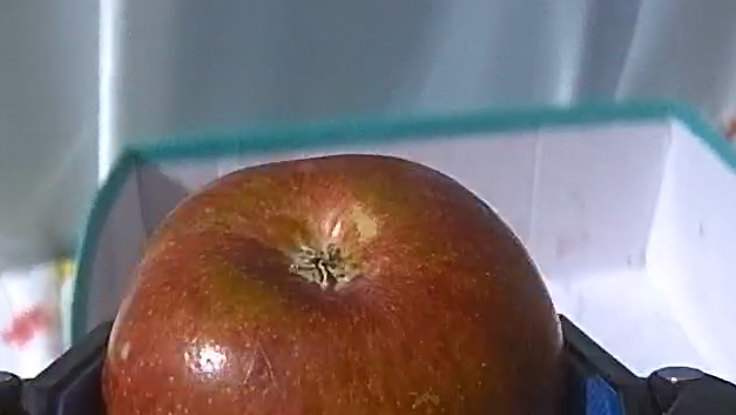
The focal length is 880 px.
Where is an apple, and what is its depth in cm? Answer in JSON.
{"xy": [336, 348], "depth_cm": 9.6}
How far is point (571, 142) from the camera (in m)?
0.439
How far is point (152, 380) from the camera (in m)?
0.100
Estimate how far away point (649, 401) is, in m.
0.099
